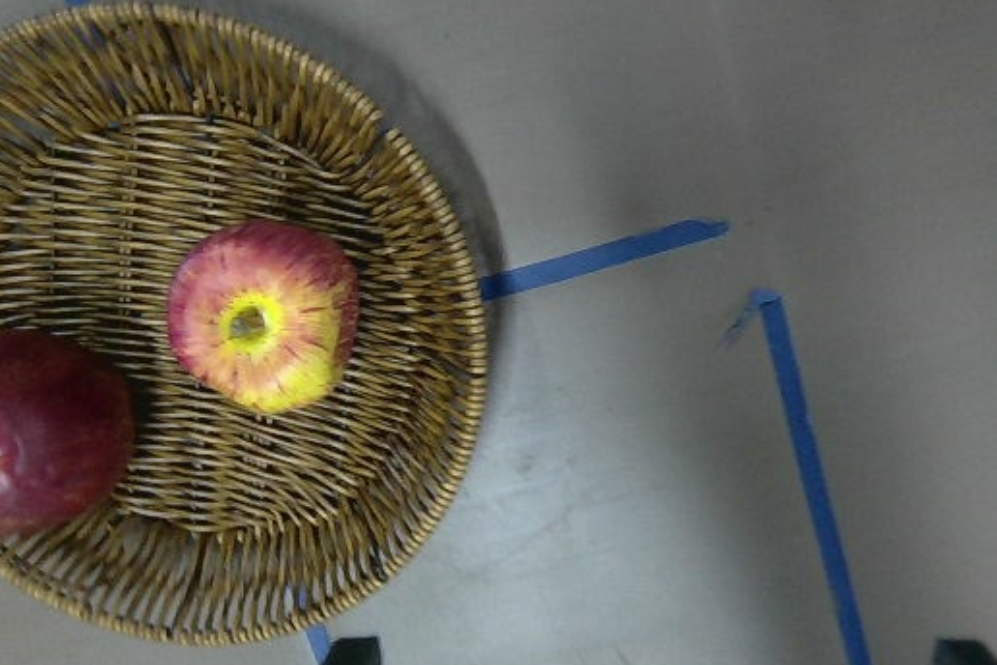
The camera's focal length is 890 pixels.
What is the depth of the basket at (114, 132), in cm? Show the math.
Actual size ≈ 24.3 cm
Edge pixels: (213, 16), (213, 642)
Size in pixels = 642 - 16 = 626 px
Depth = focal length * actual size / size in pixels = 890 * 24.3 / 626 = 34.5 cm
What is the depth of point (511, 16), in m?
0.347
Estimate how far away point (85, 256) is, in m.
0.368
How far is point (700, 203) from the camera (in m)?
0.360
